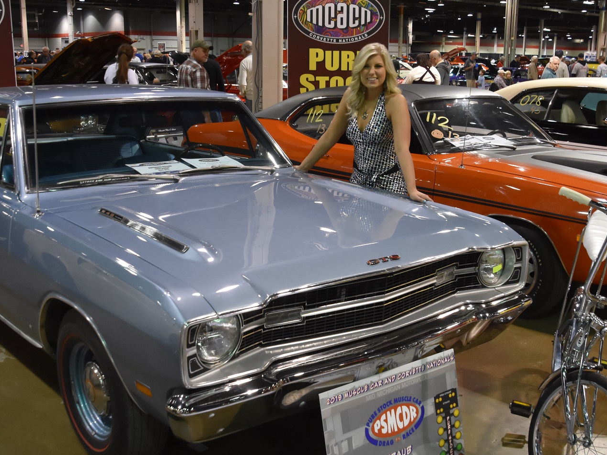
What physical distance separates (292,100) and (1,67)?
2.97 metres

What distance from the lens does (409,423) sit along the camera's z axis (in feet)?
8.18

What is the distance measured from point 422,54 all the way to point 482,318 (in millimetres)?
6125

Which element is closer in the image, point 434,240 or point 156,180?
point 434,240

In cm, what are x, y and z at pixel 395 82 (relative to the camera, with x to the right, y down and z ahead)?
(51, -81, 364)

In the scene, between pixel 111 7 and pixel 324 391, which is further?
pixel 111 7

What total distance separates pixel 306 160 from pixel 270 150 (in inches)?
8.7

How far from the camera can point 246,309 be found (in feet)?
6.86

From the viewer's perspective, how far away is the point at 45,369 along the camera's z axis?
3.56m

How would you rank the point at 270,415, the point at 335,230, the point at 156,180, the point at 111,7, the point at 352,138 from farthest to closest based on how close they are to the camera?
the point at 111,7
the point at 352,138
the point at 156,180
the point at 335,230
the point at 270,415

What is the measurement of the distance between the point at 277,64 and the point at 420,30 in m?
50.6

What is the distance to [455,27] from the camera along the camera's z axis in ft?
173

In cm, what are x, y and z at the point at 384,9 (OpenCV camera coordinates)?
(102, -275, 825)

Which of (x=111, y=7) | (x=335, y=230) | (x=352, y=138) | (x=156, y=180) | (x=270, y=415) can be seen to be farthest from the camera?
(x=111, y=7)

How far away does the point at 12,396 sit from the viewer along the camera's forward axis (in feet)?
10.7

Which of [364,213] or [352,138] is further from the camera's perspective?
[352,138]

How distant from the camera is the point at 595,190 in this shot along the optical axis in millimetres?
3818

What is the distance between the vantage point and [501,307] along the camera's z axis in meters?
2.76

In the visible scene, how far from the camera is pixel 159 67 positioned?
51.5 feet

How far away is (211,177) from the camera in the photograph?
3397mm

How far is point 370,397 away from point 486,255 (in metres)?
0.88

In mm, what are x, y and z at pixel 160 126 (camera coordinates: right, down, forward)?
(-774, -546, 3572)

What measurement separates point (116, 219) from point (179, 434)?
969 mm
